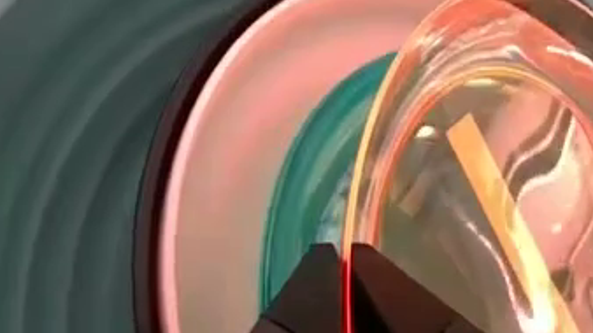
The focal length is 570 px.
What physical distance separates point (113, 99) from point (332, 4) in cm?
6.7

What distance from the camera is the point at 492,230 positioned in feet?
0.522

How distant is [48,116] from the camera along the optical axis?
119mm

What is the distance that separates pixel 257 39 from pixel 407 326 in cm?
9.4

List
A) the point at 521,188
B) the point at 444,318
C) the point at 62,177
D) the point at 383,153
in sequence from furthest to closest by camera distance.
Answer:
1. the point at 521,188
2. the point at 383,153
3. the point at 62,177
4. the point at 444,318

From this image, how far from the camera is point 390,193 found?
0.481 feet

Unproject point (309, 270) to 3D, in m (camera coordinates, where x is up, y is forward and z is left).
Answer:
(-0.017, 0.090, -0.002)

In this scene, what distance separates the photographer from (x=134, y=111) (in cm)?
13.0

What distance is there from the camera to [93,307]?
11.4cm

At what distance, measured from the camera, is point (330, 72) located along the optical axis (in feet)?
0.526

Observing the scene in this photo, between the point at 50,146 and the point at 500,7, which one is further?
the point at 500,7

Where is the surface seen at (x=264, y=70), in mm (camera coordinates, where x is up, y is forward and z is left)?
(25, 149, 9)

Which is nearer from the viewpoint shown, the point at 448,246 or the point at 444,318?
the point at 444,318

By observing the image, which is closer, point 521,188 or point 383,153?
point 383,153

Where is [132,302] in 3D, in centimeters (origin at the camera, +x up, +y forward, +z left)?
(-2.8, 11.7, 3.4)

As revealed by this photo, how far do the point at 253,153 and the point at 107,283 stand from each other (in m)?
0.048

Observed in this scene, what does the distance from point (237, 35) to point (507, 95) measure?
83mm

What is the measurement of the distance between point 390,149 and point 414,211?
0.018 meters

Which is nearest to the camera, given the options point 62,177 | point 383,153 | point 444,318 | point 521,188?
point 444,318

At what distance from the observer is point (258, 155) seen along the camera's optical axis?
14.5 cm

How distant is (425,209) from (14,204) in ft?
0.324

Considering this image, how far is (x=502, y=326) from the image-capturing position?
152 millimetres

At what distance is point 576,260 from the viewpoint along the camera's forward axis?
172mm
